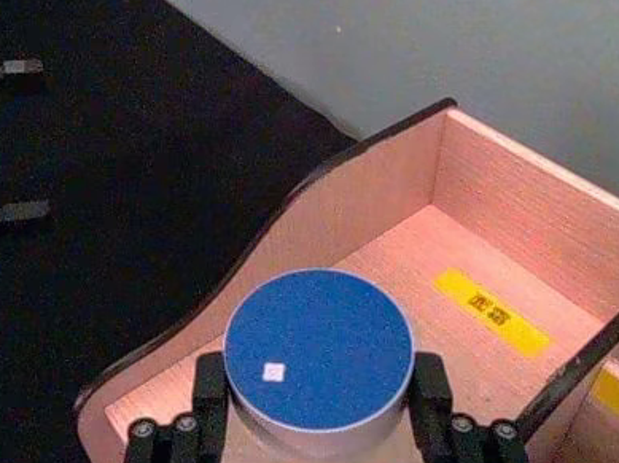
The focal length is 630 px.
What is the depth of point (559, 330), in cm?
24.5
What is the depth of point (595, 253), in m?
0.235
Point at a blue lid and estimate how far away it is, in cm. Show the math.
Pixel: (317, 344)
Opposite edges: (223, 350), (412, 350)
Span in the image = 412 - 223 = 189 px
True span ≈ 4.5 cm
Distance from the camera = focal length * true span / span in the image = 630 * 4.5 / 189 = 15.0 cm
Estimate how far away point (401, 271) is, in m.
0.270
